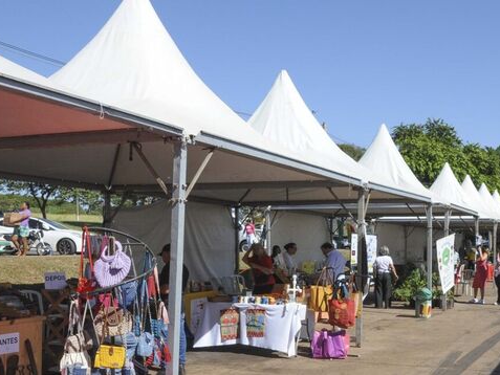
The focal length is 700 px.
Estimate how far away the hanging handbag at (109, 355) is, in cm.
674.2
